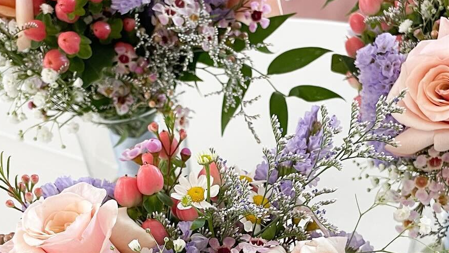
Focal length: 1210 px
**Question:** What's the distance from my viewpoint to the purple statice flower at (x=377, y=72)? Measure in centimeters.
**Answer:** 66.9 cm

